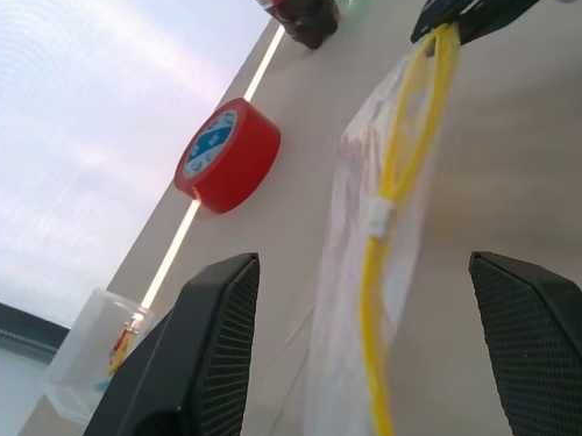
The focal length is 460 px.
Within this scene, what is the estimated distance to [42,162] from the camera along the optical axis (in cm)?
69.5

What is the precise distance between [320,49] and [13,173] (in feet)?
1.571

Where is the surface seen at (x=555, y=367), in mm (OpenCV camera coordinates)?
(40, 23, 66)

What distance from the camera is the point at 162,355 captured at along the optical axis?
2.55 inches

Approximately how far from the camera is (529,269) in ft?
0.274

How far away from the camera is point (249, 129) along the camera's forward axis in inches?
16.82

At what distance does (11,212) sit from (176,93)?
0.306 m

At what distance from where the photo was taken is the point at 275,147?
17.24 inches

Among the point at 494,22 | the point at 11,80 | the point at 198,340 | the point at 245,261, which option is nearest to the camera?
the point at 198,340

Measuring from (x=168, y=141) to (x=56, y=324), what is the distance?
0.339 meters

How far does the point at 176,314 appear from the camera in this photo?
7.2 centimetres

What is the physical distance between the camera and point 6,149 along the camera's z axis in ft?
2.204

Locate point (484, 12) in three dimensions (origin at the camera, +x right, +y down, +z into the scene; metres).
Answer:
(0.078, -0.083, 0.182)

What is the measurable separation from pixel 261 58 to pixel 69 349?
16.82 inches

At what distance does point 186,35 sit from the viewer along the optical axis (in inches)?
30.55

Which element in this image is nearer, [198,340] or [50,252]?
[198,340]

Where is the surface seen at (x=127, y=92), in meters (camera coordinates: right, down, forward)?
(-0.255, -0.197, 0.741)

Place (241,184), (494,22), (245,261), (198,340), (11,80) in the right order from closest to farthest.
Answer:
1. (198,340)
2. (245,261)
3. (494,22)
4. (241,184)
5. (11,80)

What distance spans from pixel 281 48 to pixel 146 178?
31.9 cm

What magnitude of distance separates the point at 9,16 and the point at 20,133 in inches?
6.19

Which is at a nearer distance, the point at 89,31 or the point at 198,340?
the point at 198,340

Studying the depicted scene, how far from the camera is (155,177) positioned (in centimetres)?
77.2
